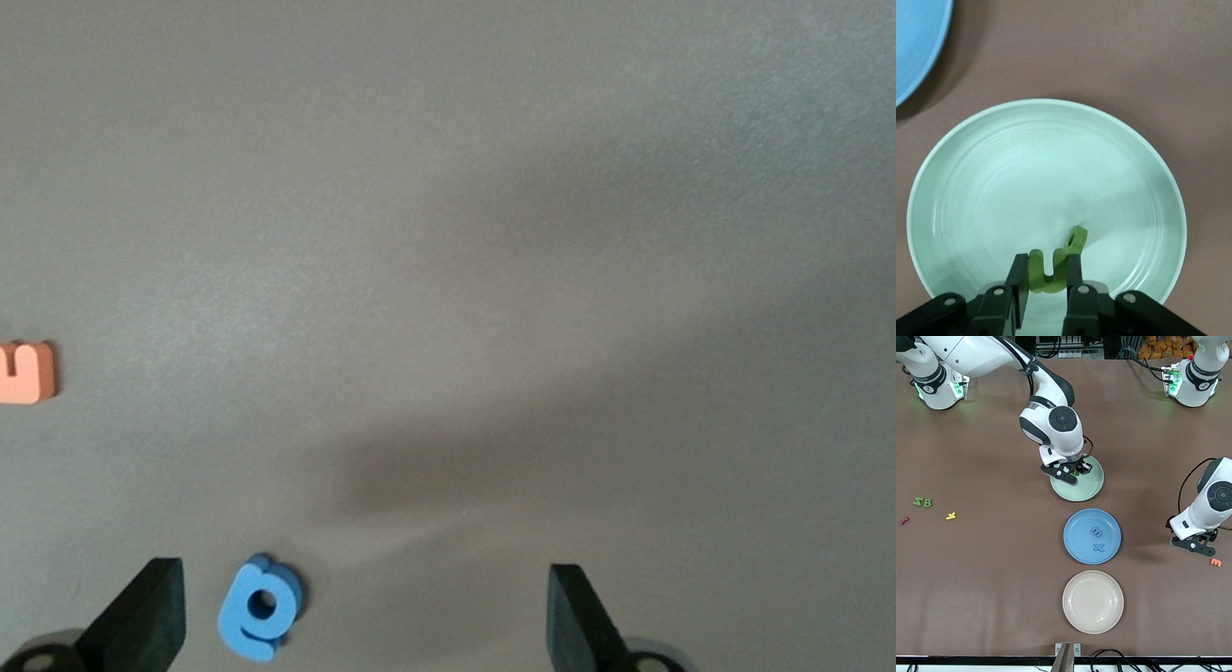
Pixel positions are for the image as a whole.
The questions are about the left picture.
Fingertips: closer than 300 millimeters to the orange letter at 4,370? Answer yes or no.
yes
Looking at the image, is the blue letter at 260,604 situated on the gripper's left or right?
left
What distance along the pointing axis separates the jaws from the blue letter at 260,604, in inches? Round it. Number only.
2
